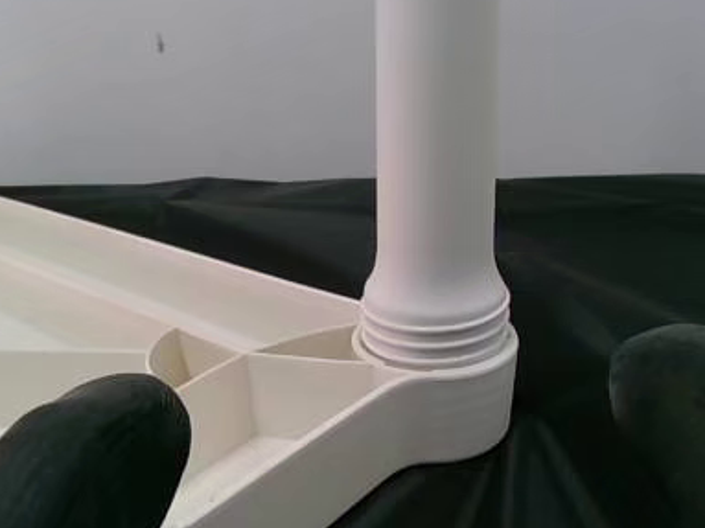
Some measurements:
The point at (x=312, y=72) is at a depth of 543 mm.
The picture puts the point at (x=76, y=401) at a depth of 81 mm.
The point at (x=175, y=206) lies at roughly 528 mm from the camera.
From the viewpoint of this photo, the point at (x=302, y=385) is 268 mm away.
The segment joining the point at (x=175, y=206) and the point at (x=312, y=512) has a length of 346 mm.
Depth comparison of the point at (x=312, y=512) and the point at (x=444, y=350): the farther is the point at (x=444, y=350).
The estimated depth of the point at (x=654, y=280) from the camera is 402 mm.
The point at (x=654, y=280) and the point at (x=302, y=385) sit about 226 mm from each other.
